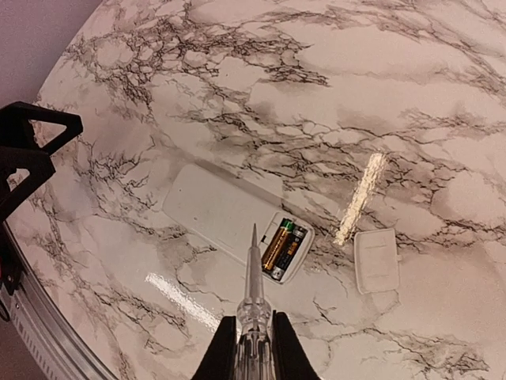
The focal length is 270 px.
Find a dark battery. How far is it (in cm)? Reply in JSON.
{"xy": [297, 235], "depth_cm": 20.5}
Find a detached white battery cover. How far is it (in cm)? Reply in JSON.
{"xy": [376, 259], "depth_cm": 19.2}
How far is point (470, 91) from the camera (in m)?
0.20
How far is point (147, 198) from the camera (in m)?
0.27
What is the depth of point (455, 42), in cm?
20.9
